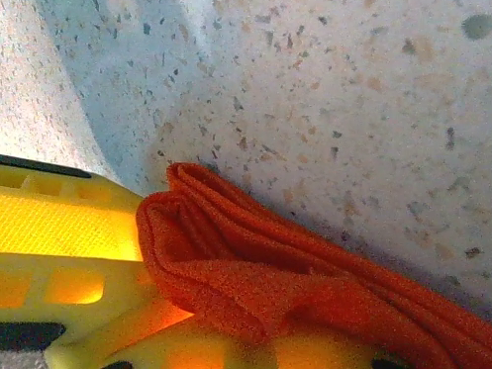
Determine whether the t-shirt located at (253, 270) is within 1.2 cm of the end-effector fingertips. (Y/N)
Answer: N
